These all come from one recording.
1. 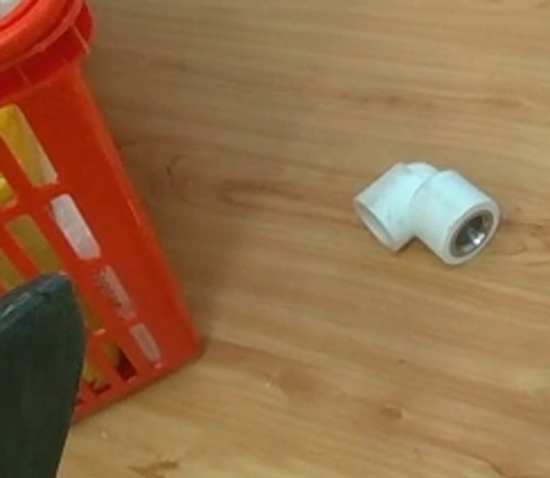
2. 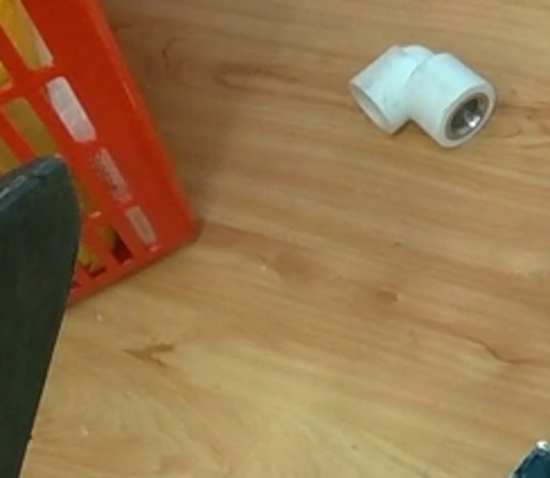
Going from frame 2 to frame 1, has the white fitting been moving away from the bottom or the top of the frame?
the top
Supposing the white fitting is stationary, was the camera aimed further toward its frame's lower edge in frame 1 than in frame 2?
no
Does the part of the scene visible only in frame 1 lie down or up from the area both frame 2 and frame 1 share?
up
